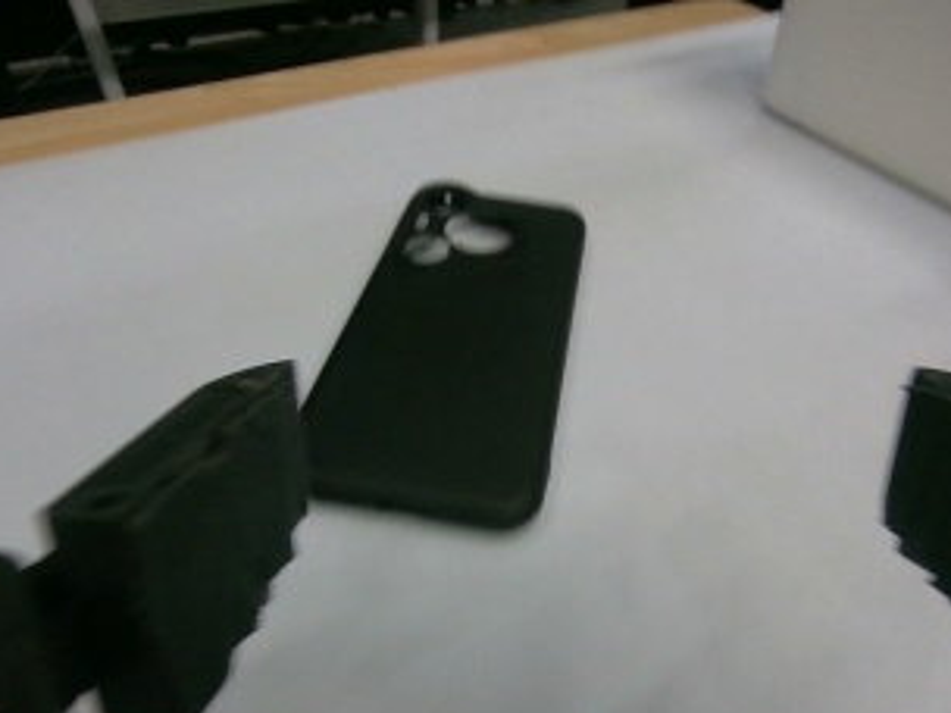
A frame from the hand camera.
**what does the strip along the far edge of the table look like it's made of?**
light-coloured wood

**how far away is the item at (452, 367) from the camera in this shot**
The item at (452, 367) sits about 22.4cm away.

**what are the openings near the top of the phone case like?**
there are a few rounded cutouts grouped in one corner, with the white surface showing through.

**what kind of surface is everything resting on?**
a plain white tabletop or covering

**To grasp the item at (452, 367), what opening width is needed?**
Somewhere near 7.7cm.

